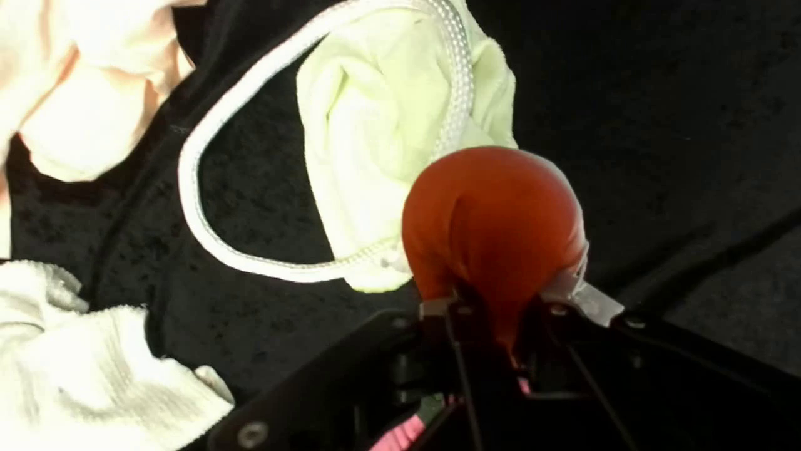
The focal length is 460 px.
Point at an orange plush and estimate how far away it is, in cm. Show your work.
Location: (493, 221)
Edge pixels: (411, 188), (557, 273)
Apparent size = √((557 − 411)² + (273 − 188)²) = 169 px
True size ≈ 5.5 cm
Distance from the camera = focal length × true size / apparent size = 460 × 5.5 / 169 = 15.0 cm
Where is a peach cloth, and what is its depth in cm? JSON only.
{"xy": [96, 63], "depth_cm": 31.1}
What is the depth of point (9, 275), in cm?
36.3
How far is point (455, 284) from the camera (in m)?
0.147
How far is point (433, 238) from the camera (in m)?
0.153
